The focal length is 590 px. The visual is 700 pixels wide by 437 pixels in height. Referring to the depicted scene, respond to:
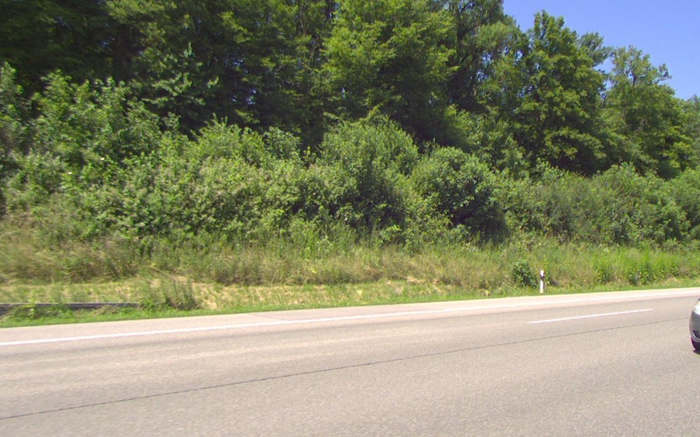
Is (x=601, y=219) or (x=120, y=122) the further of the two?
(x=601, y=219)

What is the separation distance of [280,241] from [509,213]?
15505 mm

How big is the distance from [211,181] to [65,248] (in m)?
6.10

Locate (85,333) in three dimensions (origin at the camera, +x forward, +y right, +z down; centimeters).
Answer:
(1234, -545, 229)

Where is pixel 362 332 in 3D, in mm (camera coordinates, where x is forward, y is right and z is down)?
(11815, 264, 2237)

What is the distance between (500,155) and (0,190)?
44.5 metres

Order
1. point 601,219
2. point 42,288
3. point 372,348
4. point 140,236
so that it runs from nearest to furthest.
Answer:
point 372,348 < point 42,288 < point 140,236 < point 601,219

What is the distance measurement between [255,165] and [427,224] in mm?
8679

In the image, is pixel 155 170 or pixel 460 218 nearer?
pixel 155 170

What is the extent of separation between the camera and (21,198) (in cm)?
1895

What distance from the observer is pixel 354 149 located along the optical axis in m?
26.6

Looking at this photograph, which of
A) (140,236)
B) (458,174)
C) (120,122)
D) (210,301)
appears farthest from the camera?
(458,174)

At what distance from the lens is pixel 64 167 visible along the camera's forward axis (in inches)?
830

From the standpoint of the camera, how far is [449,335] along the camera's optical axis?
11215 millimetres

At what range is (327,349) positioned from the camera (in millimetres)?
9652

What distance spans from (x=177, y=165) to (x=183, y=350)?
1368 centimetres

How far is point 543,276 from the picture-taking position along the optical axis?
29997mm

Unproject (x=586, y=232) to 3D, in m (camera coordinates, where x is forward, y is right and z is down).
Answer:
(36.61, 15.13, 0.86)

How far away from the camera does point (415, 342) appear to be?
408 inches

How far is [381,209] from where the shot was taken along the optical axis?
27.2 meters

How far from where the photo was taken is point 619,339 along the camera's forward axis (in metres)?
10.4

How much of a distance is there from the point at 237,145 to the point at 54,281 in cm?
1044

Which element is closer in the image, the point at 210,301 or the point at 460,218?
the point at 210,301
